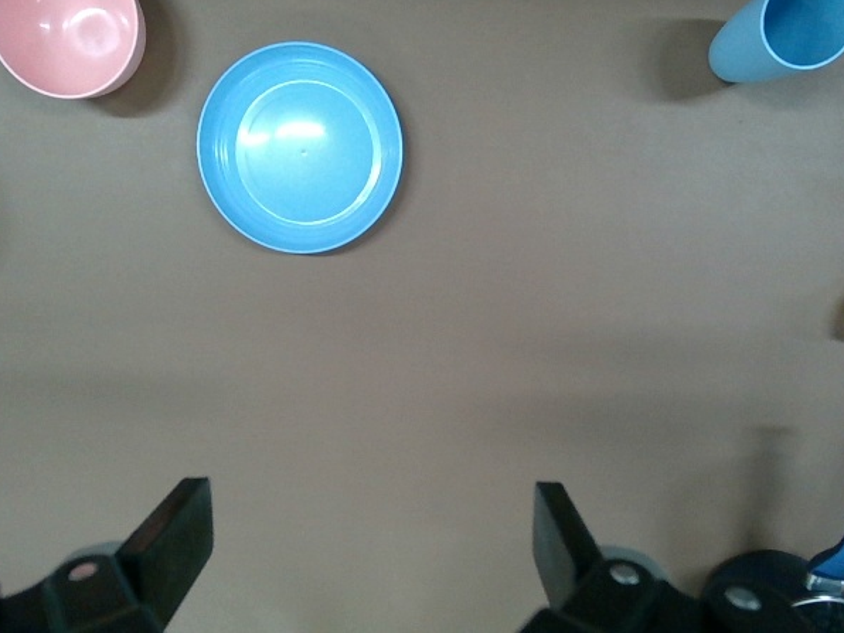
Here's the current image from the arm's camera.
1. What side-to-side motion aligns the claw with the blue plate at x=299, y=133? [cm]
Left 9.9 cm
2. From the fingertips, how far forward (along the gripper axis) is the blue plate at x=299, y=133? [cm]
40.2 cm
